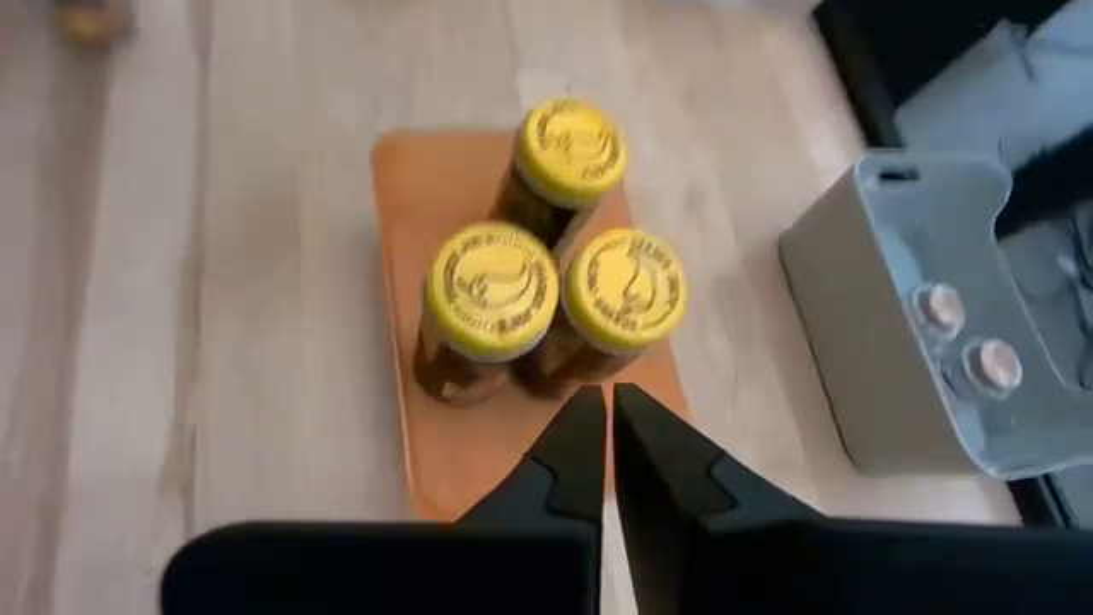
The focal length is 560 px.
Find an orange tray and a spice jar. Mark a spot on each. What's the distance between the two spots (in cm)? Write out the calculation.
Orange tray: at (438, 168), depth ≈ 26.3 cm
Spice jar: at (490, 281), depth ≈ 19.8 cm
Difference in the image plane ≈ 6.6 cm
Depth difference = 26.3 − 19.8 = 6.5 cm
Distance = √(difference in the image plane² + depth difference²) = √(6.6² + 6.5²) = 9.3 cm
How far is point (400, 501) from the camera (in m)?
0.265
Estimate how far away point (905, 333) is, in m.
0.298
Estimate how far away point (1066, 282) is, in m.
1.890
